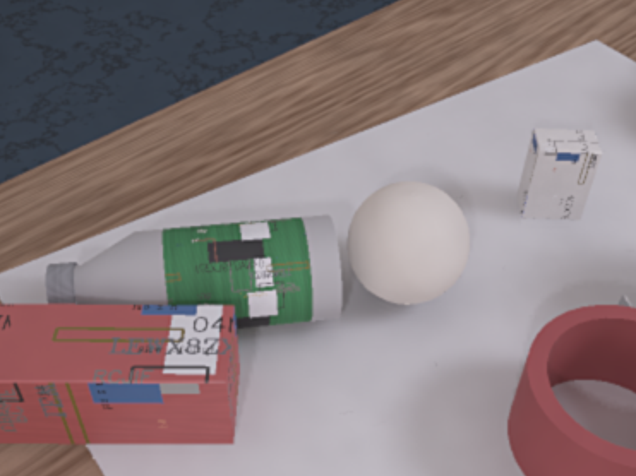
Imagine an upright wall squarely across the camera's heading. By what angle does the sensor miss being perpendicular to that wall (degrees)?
48
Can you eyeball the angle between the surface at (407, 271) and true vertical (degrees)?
16
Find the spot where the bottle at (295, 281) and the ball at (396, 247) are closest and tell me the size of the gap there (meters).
0.009
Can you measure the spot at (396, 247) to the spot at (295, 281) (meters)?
0.054
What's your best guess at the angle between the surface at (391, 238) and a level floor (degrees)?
48
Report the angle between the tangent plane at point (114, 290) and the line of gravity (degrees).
35
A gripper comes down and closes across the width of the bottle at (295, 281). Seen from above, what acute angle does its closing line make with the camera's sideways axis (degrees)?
81
